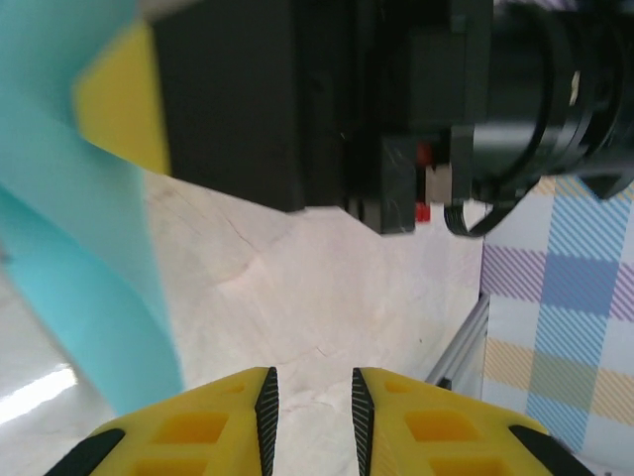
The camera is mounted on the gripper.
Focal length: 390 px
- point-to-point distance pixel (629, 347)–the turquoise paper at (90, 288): 0.703 m.
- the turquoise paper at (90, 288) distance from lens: 0.129 m.
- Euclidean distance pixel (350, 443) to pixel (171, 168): 0.284 m.
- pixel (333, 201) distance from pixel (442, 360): 0.434 m.
